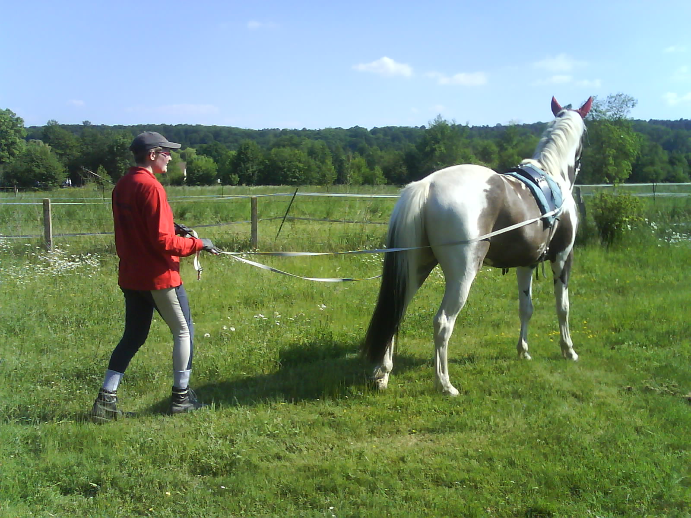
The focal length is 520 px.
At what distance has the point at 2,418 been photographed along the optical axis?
12.0ft

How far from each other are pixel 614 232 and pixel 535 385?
7.09 meters

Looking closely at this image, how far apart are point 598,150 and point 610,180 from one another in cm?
225

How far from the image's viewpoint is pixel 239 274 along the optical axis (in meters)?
8.51

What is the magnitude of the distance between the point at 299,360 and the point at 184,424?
5.29 ft

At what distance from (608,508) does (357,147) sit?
35.0 meters

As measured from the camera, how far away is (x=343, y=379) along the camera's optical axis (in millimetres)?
4516

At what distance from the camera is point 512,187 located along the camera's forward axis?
4.48m

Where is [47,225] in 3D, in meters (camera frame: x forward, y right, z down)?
(10.34, -5.95, -0.67)

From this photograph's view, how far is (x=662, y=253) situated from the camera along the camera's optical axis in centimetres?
948

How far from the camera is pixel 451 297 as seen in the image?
4.15 m

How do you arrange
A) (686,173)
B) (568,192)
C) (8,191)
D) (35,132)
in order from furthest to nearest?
(686,173)
(8,191)
(35,132)
(568,192)

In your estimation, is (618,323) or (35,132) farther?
(35,132)

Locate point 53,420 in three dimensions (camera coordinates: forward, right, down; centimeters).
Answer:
(371, -209, 116)

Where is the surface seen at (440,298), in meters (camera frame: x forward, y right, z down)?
(7.21, 1.32, 0.56)

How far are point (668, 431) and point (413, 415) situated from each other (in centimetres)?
174

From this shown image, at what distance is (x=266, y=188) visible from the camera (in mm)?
23734

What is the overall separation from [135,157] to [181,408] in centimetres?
186

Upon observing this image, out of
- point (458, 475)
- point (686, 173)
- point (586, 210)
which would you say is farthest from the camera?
point (686, 173)

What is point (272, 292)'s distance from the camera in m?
7.34

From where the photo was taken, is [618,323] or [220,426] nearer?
[220,426]

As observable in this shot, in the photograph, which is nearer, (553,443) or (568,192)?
(553,443)

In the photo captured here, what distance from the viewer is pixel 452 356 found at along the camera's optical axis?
5.22 metres
